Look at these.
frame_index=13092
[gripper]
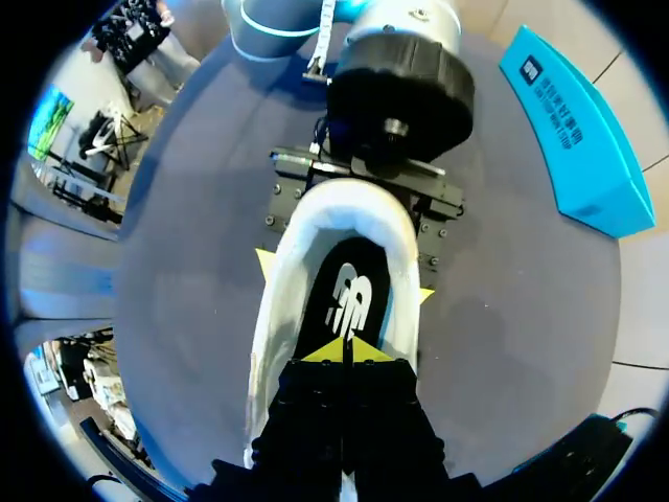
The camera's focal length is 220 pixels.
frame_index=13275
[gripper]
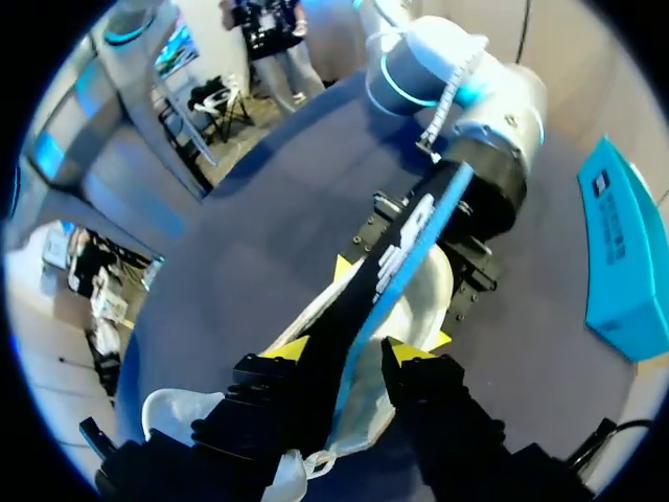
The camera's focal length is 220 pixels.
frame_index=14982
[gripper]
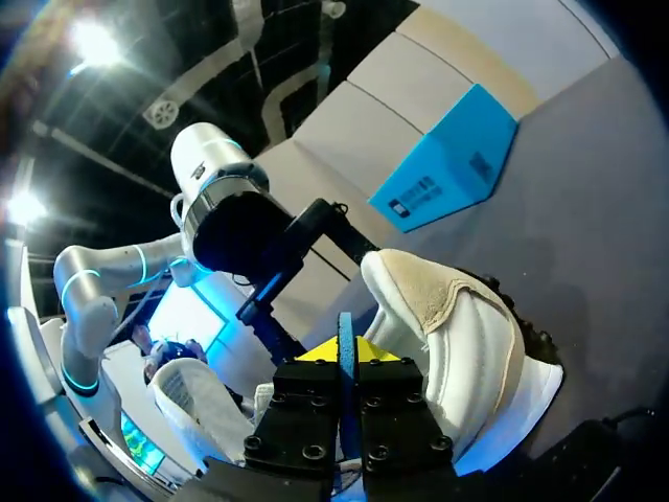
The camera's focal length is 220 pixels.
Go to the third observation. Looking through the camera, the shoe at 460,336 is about 2.9 in away.
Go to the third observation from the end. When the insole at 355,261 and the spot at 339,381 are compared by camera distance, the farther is the insole at 355,261.
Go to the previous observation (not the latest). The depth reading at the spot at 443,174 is 4.3 in.
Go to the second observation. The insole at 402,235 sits 4.5 in from the camera.
